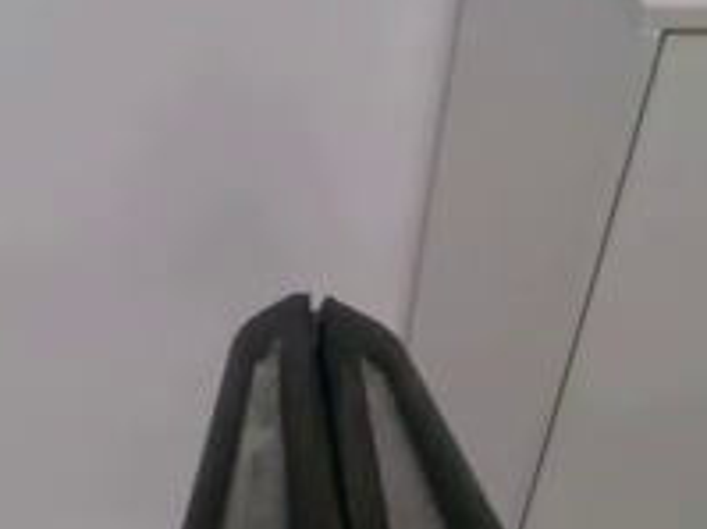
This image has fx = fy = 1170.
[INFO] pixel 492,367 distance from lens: 78 cm
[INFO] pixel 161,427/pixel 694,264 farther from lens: Pixel 161,427
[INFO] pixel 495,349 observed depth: 78 cm
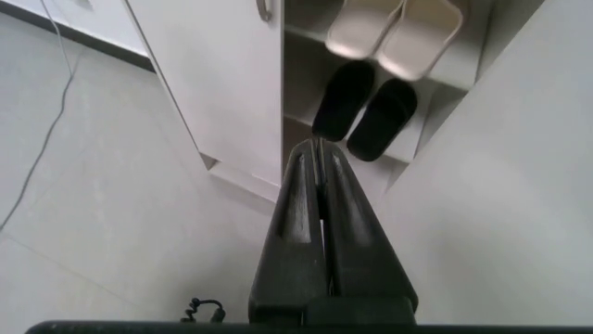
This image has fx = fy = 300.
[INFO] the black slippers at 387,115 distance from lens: 69 cm
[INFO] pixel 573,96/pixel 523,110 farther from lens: Pixel 523,110
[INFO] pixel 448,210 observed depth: 45 cm
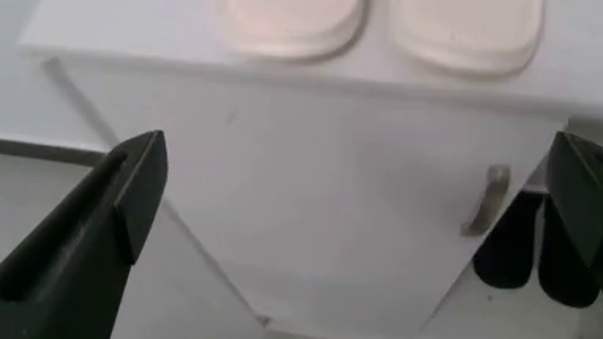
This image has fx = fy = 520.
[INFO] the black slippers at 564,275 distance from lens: 65 cm
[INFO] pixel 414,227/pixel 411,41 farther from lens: Pixel 414,227
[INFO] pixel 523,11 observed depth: 26 cm
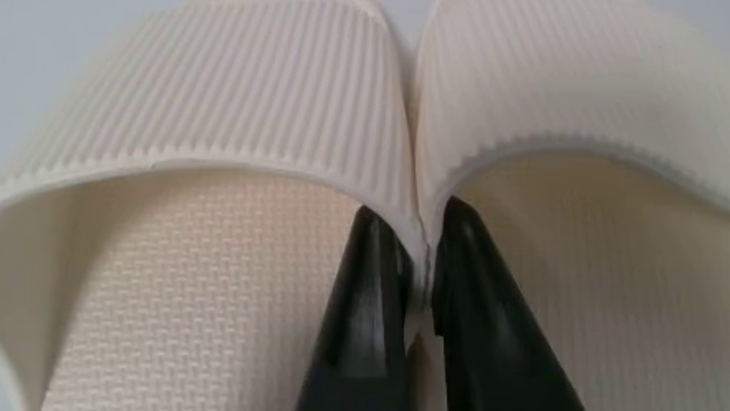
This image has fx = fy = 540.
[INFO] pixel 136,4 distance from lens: 22 cm
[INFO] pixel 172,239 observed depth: 16 cm
